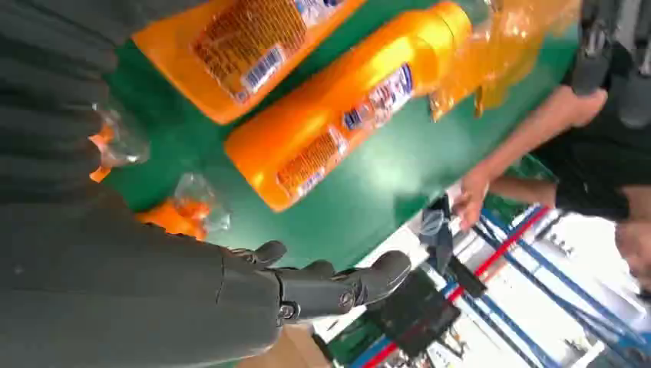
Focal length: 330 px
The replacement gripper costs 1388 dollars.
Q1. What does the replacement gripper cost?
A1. 1388 dollars

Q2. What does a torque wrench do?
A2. A torque wrench tightens a fastener to a set amount of torque.

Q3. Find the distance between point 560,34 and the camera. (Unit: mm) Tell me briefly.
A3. That's 557 mm.

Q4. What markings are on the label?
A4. The label has small printed text and a barcode.

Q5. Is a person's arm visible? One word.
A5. Yes

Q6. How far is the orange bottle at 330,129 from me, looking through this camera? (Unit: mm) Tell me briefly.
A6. Estimated at 294 mm.

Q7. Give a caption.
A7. A dark robotic hand reaches over a green table holding orange bottles while a person stands nearby.

